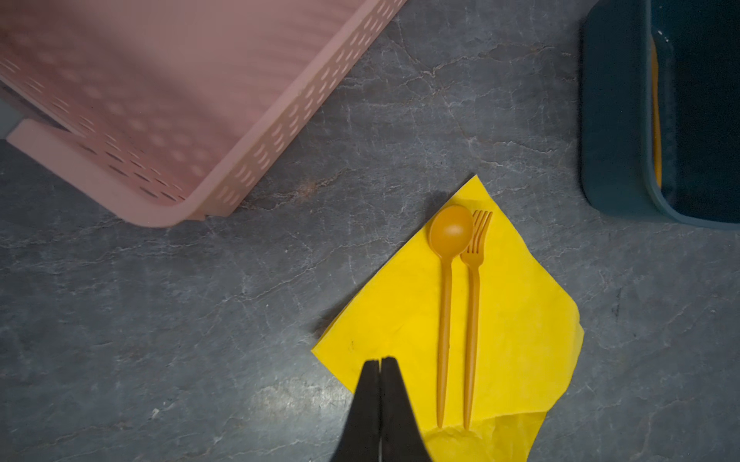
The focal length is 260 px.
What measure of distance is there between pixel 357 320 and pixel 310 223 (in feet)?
0.263

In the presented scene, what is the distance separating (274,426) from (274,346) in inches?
2.13

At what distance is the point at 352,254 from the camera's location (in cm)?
21.3

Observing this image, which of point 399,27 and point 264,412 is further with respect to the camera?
point 399,27

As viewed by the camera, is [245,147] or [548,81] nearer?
[245,147]

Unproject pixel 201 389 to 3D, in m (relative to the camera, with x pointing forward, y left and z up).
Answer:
(0.182, 0.122, -0.106)

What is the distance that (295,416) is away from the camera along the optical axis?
196mm

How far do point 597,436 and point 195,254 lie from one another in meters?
0.413

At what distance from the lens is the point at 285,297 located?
198mm

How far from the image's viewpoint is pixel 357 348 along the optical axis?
7.96 inches

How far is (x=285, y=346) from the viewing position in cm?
19.7

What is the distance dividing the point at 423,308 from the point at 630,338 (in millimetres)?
255

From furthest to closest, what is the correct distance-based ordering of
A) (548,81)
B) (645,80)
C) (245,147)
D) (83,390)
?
(548,81), (645,80), (83,390), (245,147)

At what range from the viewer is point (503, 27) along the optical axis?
10.31 inches

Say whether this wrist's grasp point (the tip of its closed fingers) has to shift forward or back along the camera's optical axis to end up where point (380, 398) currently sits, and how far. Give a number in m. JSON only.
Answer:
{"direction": "back", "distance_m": 0.018}

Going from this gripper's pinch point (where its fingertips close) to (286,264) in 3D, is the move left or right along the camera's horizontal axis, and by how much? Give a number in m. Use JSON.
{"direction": "left", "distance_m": 0.067}

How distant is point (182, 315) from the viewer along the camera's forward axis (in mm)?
181

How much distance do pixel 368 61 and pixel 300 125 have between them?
0.087 metres

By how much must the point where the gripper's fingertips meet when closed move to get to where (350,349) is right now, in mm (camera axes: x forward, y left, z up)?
(106, 18, -36)

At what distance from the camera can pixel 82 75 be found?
17.0 centimetres

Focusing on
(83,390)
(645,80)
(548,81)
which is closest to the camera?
(83,390)

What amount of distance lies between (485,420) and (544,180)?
0.223 m

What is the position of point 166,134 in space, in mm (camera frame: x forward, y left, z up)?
(181, 145, 61)

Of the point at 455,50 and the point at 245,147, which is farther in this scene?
the point at 455,50

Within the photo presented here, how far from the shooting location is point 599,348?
27.5 cm

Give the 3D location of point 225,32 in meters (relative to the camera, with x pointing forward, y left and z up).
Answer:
(0.192, 0.111, 0.135)

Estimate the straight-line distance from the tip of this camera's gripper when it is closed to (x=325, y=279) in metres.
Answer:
0.119
